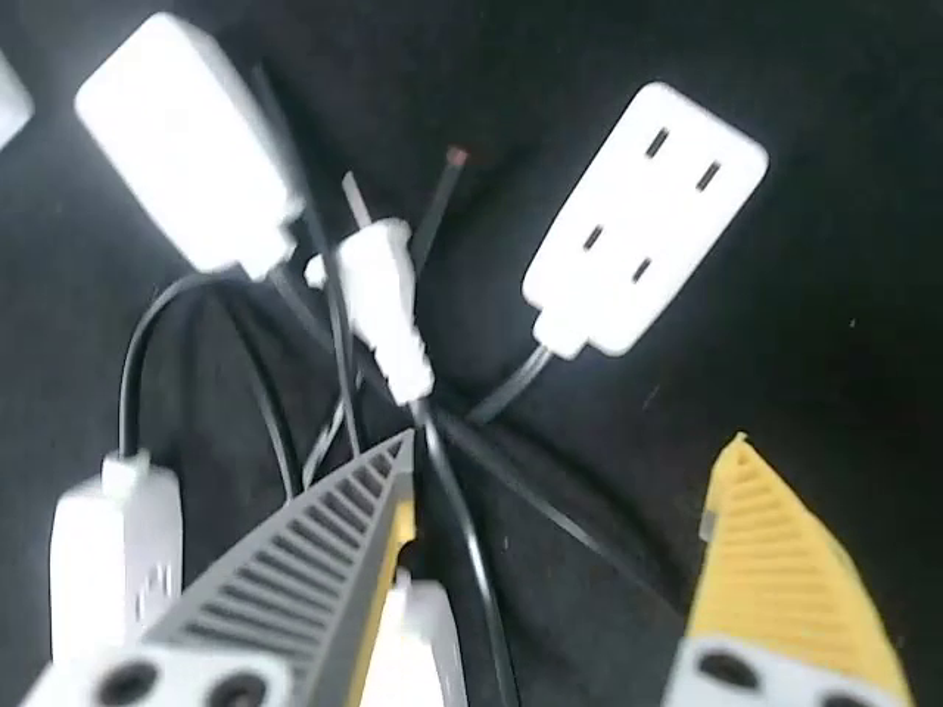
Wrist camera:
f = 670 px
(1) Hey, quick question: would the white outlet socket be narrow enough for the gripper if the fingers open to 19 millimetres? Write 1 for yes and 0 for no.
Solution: 0
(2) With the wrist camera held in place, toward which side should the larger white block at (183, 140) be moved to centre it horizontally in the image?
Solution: right
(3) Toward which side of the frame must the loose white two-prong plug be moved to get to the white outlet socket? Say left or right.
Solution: right
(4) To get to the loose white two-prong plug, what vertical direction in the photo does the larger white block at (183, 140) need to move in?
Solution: down
